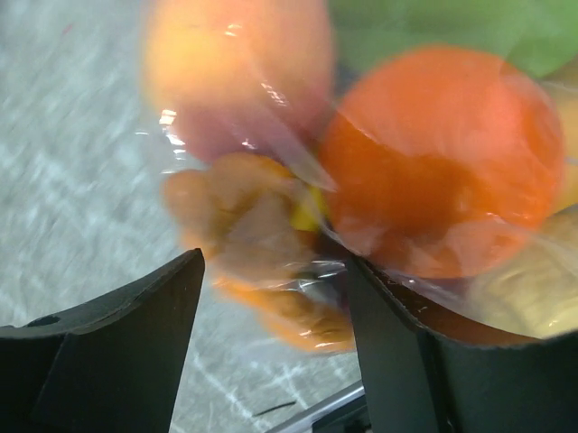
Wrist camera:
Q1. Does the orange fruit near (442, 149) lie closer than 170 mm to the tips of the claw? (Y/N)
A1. Y

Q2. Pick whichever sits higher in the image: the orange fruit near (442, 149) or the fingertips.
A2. the orange fruit near (442, 149)

